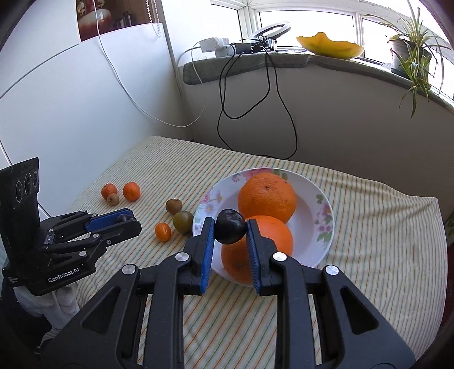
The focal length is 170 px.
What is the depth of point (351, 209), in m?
0.21
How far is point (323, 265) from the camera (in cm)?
17.0
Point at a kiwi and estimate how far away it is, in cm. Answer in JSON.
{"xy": [174, 206], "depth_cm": 26.1}
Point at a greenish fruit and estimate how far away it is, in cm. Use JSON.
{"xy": [183, 222], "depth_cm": 22.9}
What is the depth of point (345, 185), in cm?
24.8
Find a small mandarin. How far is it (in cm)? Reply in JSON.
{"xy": [162, 231], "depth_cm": 22.8}
